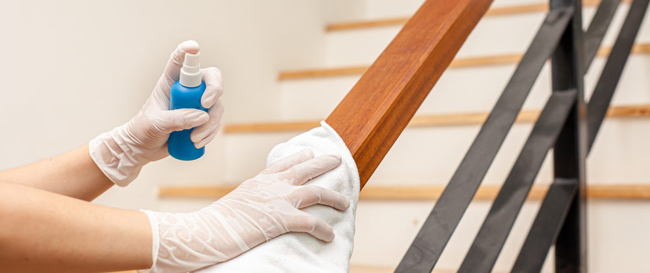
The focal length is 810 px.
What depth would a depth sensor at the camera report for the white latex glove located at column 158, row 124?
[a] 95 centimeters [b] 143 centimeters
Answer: [a]
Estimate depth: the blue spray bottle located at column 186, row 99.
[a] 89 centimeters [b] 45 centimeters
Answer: [a]
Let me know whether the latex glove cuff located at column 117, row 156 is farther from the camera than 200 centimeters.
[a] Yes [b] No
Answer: [b]
